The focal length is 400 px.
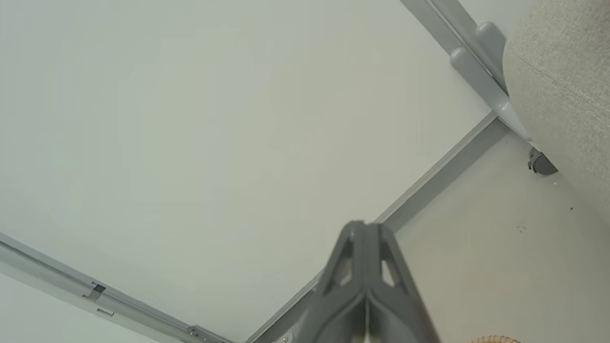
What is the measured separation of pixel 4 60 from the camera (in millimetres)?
804

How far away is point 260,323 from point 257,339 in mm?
63

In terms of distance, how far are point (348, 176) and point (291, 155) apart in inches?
5.39

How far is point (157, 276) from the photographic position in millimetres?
1033

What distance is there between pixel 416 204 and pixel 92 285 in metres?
0.818

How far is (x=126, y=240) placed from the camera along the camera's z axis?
982 mm

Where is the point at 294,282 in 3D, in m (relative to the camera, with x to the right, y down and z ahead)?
(-0.026, 0.291, 1.041)

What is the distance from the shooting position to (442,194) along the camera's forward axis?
3.019 feet

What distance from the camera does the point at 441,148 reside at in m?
0.869

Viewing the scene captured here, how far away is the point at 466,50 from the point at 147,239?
81.6 centimetres

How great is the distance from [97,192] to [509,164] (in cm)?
88.4

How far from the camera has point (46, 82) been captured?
2.694 feet

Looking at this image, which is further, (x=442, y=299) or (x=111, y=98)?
(x=111, y=98)

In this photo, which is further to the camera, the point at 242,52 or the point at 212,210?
the point at 212,210

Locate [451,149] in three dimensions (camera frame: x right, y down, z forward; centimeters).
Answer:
(32.5, -4.9, 86.7)

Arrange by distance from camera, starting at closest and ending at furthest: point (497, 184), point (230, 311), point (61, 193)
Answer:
point (497, 184), point (61, 193), point (230, 311)

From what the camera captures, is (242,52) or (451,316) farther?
(242,52)

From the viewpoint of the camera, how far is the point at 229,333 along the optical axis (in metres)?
1.124

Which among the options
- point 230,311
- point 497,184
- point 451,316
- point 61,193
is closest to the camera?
point 451,316

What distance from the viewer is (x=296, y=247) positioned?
38.99 inches

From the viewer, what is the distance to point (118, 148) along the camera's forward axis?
0.880m

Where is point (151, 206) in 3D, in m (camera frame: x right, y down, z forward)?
(-0.343, 0.080, 0.941)

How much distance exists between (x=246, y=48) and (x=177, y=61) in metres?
0.133
